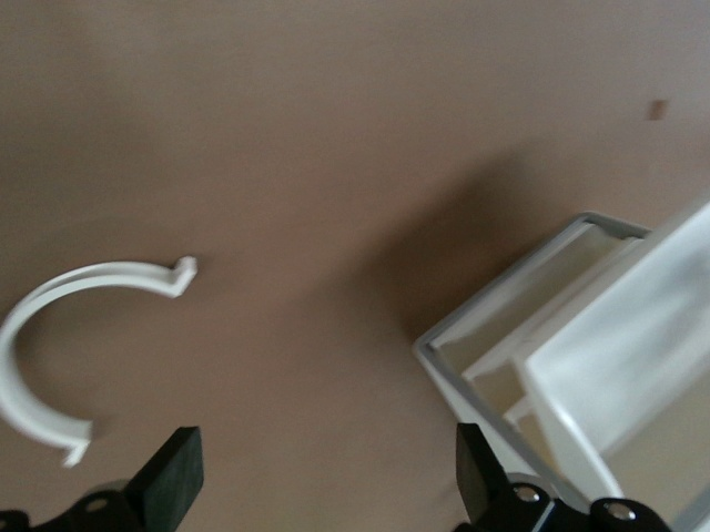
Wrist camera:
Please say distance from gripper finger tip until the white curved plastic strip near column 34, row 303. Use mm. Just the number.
264

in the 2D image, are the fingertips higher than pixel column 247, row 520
yes

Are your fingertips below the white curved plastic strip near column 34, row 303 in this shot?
yes

